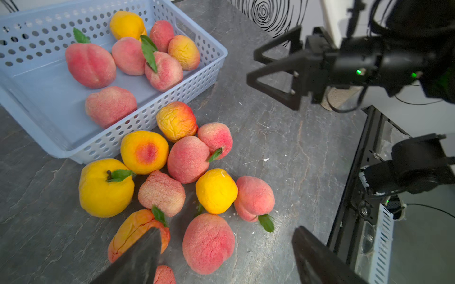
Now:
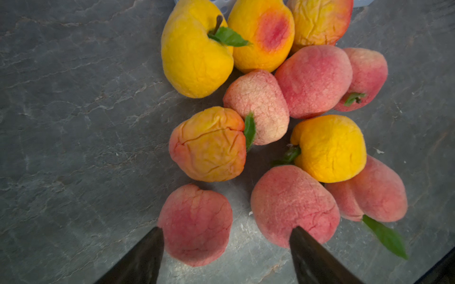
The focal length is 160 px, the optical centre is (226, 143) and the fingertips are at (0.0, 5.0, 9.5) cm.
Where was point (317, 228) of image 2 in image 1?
[214, 250]
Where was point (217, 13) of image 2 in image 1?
[109, 164]
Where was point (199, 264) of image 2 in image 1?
out of view
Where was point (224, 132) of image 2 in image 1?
[139, 229]
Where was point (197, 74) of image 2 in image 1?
[109, 206]
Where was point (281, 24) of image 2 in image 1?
[150, 147]
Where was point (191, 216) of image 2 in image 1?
out of view
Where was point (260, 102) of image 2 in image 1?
[155, 197]
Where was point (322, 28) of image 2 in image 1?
[178, 130]
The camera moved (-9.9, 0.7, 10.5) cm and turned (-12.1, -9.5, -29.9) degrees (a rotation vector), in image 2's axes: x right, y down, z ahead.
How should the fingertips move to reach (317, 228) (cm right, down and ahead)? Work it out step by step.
Same point in image 1: (214, 250)
Lens distortion: small
Without the rotation = (214, 250) rotated by (12.1, 9.5, 29.9) degrees = (202, 195)
Disparity in x = 202 - 317 = -115 px
Pixels from centre = 202 - 226 = -24 px
Depth = (focal length * move right - pixels from centre * move ahead) / disparity = (160 * (-9.9) - (-24) * 10.5) / (-115) = (-1584 - (-252)) / (-115) = -1332 / (-115) = 11.6 cm
Right of the camera ~ 6.6 cm
Down from the camera ~ 5.8 cm
From the fingertips = (right, down, depth) - fingertips = (6.6, 5.8, 11.6) - (0.0, 5.0, 9.5) = (6.6, 0.8, 2.1) cm
Is that point where the fingertips would close? no
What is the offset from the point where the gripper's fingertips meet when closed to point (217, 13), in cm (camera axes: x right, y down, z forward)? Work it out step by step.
Same point in image 1: (109, 164)
Lens distortion: small, but non-square pixels can throw off triangulation
Depth by eye ~ 13.6 cm
Right of the camera ~ -0.7 cm
Down from the camera ~ -10.4 cm
From the fingertips = (right, down, depth) - fingertips = (-0.7, -10.4, 13.6) - (0.0, 5.0, 9.5) = (-0.7, -15.4, 4.1) cm
Is that point where the fingertips would close? no
